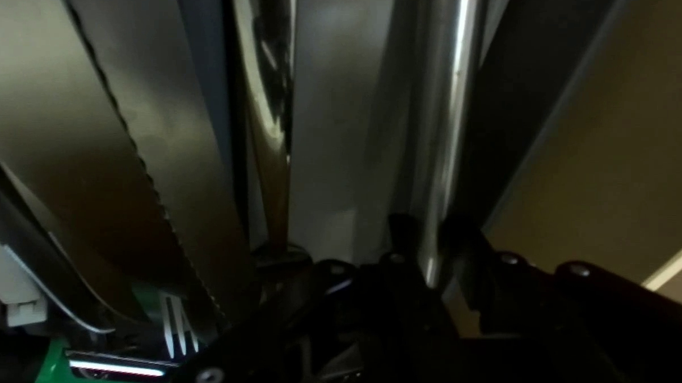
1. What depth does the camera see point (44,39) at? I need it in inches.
About 3.9 inches.
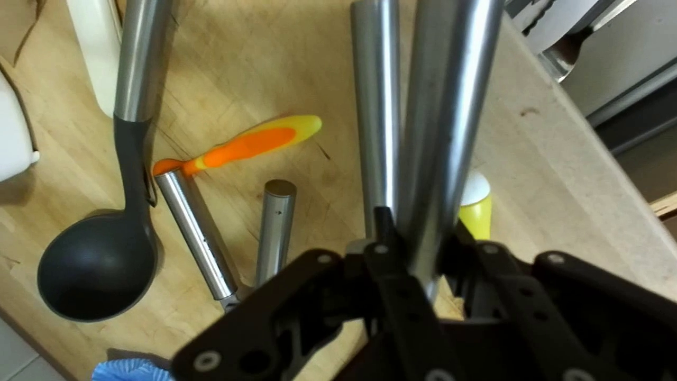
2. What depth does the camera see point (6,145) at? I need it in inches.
About 11.7 inches.
